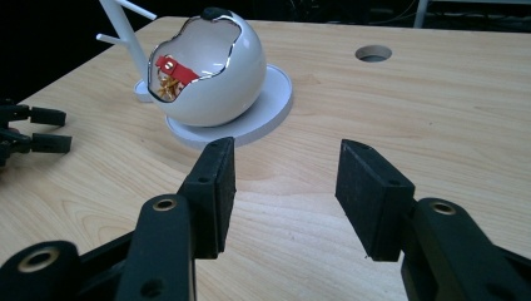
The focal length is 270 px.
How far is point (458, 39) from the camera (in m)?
0.371
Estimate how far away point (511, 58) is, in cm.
32.3
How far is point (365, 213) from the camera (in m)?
0.084
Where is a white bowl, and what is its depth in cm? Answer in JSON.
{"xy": [214, 62], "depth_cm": 33.8}
